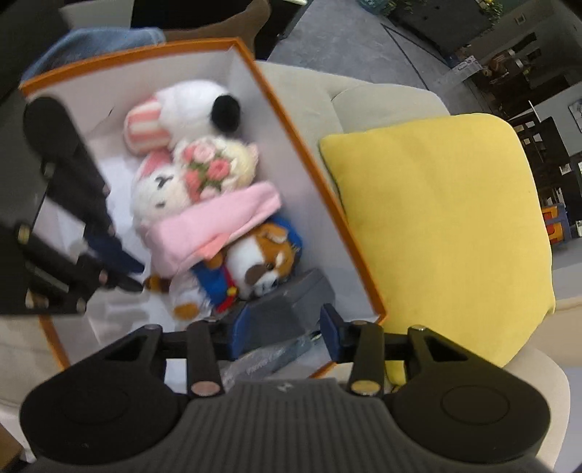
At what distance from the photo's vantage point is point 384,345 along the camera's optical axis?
0.08 meters

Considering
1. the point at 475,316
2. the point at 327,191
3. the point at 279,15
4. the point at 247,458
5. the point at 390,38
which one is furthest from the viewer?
the point at 390,38

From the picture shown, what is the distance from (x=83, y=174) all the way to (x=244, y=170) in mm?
120

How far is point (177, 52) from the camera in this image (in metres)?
0.18

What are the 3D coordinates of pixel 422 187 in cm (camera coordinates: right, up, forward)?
(15.1, 6.5, 27.8)

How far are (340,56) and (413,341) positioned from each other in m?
1.72

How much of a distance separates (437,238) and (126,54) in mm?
354

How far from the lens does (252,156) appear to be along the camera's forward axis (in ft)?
0.71

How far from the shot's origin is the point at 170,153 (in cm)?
21.9

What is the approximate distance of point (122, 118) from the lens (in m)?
0.21

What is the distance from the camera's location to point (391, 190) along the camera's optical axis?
10.89 inches

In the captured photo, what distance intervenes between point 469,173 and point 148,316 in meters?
0.39

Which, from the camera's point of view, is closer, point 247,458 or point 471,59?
point 247,458

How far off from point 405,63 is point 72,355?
99.09 inches

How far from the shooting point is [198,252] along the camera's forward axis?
16.6 cm

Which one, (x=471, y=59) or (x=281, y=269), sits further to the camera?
(x=471, y=59)

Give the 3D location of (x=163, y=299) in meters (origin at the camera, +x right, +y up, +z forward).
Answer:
(-0.113, -0.048, 0.221)

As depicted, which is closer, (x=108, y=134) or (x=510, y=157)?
(x=108, y=134)

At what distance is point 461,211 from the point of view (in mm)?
274

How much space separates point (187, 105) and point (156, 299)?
0.17m

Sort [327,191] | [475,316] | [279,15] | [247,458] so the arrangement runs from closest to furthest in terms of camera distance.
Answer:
[247,458] < [327,191] < [475,316] < [279,15]

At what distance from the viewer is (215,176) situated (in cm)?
19.0

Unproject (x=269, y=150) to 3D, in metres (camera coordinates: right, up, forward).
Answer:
(-0.017, 0.078, 0.215)
